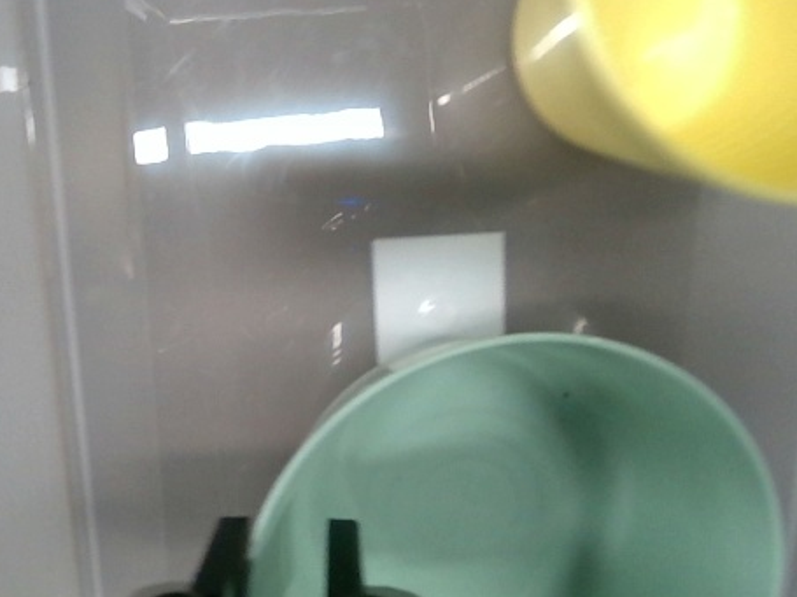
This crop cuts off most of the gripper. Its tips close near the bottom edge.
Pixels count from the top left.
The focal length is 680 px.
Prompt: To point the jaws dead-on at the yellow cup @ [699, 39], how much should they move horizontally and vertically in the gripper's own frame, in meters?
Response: 0.102 right; 0.133 up

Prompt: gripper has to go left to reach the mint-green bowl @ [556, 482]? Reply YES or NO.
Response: NO

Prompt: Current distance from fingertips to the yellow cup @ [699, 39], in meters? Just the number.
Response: 0.168

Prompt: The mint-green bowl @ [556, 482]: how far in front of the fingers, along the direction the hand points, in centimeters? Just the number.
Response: 2.6

